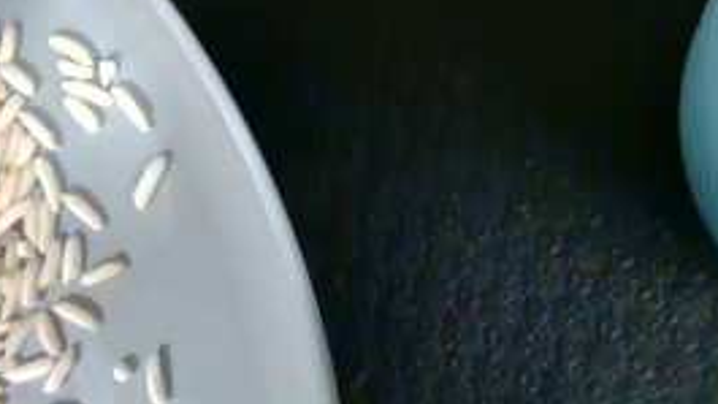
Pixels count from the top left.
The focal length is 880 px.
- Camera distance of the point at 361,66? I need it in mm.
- Looks like 124 millimeters.
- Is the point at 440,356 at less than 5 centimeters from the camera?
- No
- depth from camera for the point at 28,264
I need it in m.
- 0.126 meters or so.
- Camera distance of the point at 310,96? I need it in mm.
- The point at 310,96 sits about 125 millimeters away.
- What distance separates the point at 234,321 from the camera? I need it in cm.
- About 11.9 centimeters.
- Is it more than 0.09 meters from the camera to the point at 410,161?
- Yes
